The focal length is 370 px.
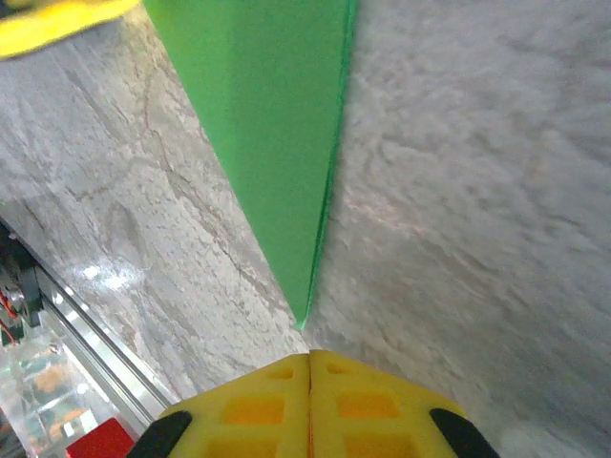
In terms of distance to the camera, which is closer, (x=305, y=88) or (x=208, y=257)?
(x=305, y=88)

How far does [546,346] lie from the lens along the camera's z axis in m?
0.07

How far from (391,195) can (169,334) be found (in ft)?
0.41

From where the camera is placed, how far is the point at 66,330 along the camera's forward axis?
270 mm

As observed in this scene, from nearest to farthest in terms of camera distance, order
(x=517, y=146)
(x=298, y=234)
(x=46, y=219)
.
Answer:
(x=517, y=146) < (x=298, y=234) < (x=46, y=219)

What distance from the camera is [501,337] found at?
71 mm

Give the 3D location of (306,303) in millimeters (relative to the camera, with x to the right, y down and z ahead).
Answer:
(0, 20, 99)

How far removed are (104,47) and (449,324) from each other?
0.14 m

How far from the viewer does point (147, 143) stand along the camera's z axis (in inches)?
5.05

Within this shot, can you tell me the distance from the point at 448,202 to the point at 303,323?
0.177ft

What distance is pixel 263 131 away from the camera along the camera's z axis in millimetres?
89

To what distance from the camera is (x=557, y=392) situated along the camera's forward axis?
0.221 feet

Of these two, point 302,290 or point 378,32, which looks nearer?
point 378,32

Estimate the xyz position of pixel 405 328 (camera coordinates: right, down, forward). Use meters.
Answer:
(0.022, 0.022, 0.084)

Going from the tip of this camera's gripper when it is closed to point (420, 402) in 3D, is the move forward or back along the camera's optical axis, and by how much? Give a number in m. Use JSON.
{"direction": "back", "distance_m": 0.027}

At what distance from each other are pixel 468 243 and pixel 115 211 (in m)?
0.14

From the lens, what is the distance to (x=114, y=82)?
0.428ft

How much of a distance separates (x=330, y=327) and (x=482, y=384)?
38mm

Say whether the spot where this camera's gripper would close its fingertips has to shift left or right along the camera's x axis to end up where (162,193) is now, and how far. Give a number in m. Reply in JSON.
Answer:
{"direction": "left", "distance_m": 0.052}

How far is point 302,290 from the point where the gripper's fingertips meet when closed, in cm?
2.0

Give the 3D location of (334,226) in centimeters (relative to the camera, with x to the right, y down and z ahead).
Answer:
(0.7, -0.1, 8.8)

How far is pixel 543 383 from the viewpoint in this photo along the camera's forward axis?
6.8 centimetres

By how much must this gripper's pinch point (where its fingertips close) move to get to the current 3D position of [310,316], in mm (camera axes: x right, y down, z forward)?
(0, -12, 9)

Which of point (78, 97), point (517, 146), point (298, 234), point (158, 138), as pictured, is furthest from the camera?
point (78, 97)

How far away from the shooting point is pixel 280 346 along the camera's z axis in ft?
0.38

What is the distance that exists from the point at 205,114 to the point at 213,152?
0.01 m
